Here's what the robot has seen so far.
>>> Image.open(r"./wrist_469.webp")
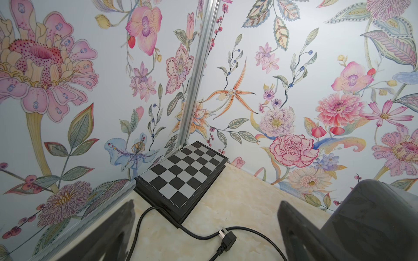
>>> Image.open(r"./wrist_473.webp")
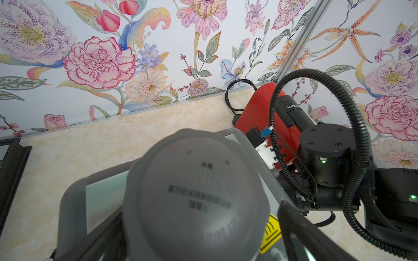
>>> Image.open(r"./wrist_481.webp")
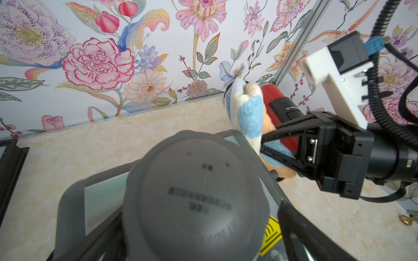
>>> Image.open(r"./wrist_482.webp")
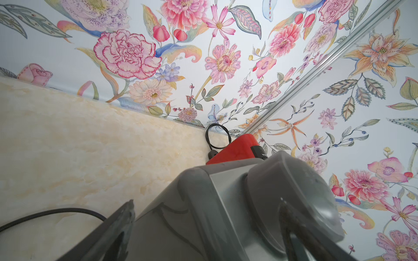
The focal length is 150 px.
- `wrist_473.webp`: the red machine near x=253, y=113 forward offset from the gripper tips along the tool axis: 29 cm
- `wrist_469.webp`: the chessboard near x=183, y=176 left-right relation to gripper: Left
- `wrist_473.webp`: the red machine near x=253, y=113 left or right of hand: Right
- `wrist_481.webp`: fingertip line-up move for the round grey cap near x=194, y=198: 1 cm left and 4 cm up
